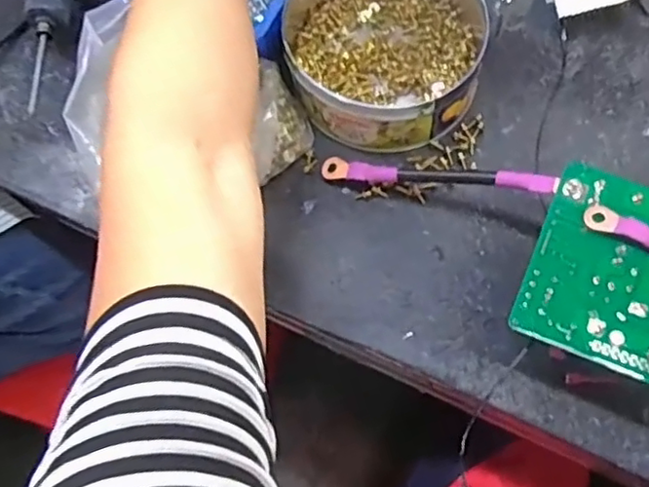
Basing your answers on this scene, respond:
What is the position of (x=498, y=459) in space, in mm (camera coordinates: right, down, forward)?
(164, 204, 576)

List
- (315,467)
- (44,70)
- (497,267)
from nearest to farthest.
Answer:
(497,267) → (44,70) → (315,467)

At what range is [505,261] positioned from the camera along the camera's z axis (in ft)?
1.48

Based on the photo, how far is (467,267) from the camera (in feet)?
1.49

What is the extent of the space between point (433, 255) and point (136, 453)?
290 millimetres

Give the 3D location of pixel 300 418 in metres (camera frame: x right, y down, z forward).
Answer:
(-0.040, 0.305, 1.102)

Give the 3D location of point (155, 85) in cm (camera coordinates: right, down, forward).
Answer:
(-8.0, -7.5, 31.4)

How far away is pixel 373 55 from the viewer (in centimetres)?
50.9

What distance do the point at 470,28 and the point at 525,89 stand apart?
0.216 feet

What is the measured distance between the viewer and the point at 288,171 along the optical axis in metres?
0.49

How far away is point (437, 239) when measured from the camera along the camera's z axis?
46.2 cm

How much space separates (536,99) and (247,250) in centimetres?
30.5

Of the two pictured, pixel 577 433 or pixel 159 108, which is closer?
pixel 159 108

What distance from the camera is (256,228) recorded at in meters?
0.32

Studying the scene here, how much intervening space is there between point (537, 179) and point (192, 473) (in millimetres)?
293

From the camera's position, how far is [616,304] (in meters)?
0.37

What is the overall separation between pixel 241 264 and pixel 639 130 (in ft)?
1.17

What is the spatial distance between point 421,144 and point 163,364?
312 millimetres

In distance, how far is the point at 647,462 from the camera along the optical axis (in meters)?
0.40

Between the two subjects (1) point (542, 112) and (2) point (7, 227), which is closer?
(1) point (542, 112)

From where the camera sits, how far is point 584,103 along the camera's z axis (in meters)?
0.49

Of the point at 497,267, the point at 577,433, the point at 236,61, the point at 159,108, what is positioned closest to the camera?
the point at 159,108
